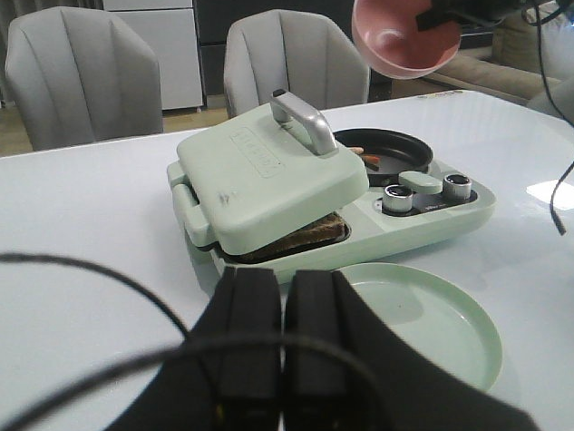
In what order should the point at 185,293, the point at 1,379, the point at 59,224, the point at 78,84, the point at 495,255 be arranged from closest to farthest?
the point at 1,379
the point at 185,293
the point at 495,255
the point at 59,224
the point at 78,84

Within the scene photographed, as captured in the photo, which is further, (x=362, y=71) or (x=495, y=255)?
(x=362, y=71)

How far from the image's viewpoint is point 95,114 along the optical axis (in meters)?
1.635

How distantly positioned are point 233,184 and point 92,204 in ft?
0.977

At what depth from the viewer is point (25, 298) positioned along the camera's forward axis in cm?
48.4

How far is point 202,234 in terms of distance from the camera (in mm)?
442

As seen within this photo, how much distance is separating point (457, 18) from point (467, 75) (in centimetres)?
124.9

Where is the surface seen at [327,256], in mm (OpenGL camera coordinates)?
(42, -42, -461)

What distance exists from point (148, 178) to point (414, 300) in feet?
1.549

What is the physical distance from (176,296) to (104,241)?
0.511 feet

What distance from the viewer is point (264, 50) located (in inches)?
54.41

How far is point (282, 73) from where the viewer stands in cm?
143.1

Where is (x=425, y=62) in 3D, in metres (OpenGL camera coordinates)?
(0.167, 0.185, -0.530)

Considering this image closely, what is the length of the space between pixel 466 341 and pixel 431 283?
2.79 inches

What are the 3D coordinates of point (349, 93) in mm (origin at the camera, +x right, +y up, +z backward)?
(202, 396, -1423)

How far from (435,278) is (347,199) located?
0.421 feet

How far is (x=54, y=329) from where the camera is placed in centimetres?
44.6

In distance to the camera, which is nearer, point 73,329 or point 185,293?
point 73,329

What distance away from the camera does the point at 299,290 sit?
4.11 inches

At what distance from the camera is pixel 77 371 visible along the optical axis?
0.402m

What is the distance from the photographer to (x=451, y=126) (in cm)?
92.0

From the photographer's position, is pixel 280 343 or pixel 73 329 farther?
pixel 73 329

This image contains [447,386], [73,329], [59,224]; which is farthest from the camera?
[59,224]
